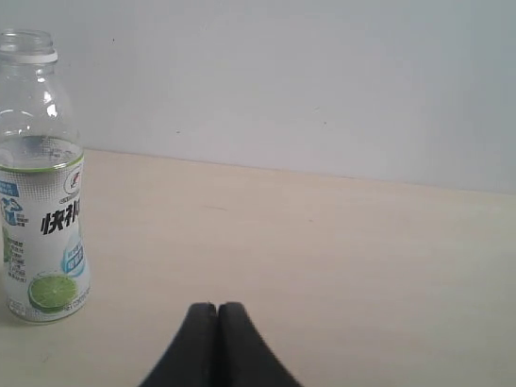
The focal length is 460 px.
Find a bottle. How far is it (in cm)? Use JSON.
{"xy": [32, 153], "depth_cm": 32.0}
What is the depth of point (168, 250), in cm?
49.5
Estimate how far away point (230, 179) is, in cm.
66.8
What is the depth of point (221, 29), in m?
0.614
